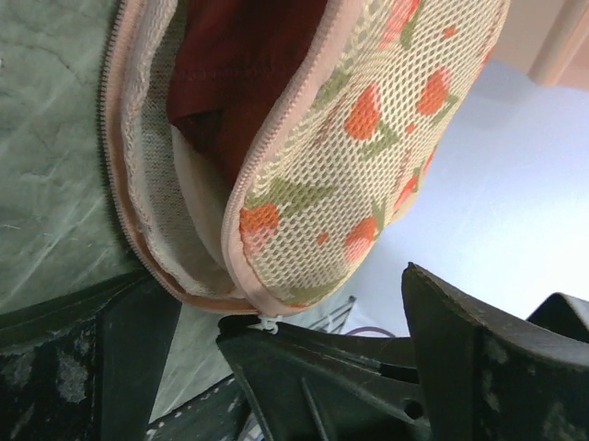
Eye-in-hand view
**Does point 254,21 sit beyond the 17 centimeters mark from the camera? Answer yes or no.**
No

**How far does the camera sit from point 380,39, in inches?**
4.0 inches

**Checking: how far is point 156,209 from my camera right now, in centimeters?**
11.4 centimeters

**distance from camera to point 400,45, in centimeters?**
11.8 centimeters

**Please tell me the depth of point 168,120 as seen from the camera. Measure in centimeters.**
10.6 centimeters

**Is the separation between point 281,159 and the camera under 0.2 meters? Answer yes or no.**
Yes

